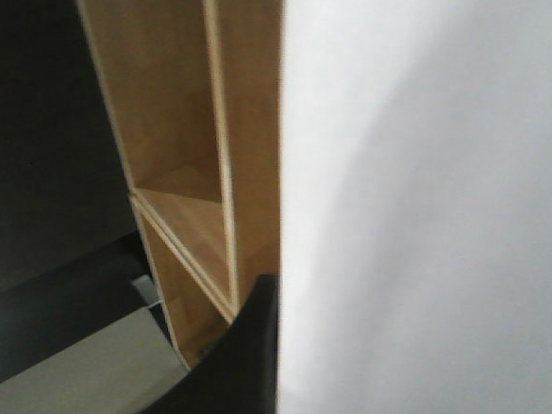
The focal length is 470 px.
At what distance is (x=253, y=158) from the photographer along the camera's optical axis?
1.415ft

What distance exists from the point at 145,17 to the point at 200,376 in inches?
24.93

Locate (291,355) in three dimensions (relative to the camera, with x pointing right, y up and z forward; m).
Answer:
(0.006, -0.054, 0.174)

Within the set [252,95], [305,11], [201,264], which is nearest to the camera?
[305,11]

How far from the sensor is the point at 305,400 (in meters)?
0.167

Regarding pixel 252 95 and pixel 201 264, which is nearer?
pixel 252 95

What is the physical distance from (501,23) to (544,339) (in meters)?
0.105

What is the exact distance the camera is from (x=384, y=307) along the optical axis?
0.175 m

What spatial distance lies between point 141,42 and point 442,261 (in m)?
0.582

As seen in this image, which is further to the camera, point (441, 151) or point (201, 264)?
point (201, 264)

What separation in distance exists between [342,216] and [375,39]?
0.214 feet

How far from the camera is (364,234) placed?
174mm

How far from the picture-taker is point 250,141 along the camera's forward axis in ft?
1.358

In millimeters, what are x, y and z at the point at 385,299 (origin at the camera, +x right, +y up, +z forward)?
(40, -34, 173)

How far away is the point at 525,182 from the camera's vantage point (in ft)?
0.455

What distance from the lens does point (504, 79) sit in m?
0.132

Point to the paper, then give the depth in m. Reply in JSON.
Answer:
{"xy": [434, 207], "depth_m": 0.161}

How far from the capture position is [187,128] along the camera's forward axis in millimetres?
748
